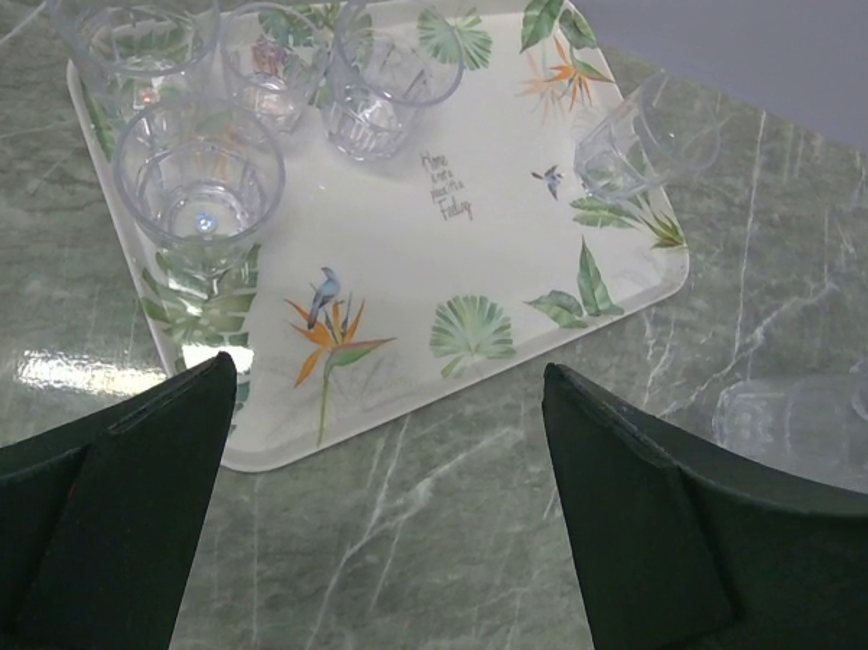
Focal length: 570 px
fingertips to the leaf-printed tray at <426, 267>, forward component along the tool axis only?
8.2 inches
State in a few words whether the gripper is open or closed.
Open, jaws wide apart
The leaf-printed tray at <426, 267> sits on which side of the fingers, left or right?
Right
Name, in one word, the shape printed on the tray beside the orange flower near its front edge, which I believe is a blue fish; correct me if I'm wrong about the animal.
Bird
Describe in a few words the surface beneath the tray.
Grey-green marbled surface with white veins
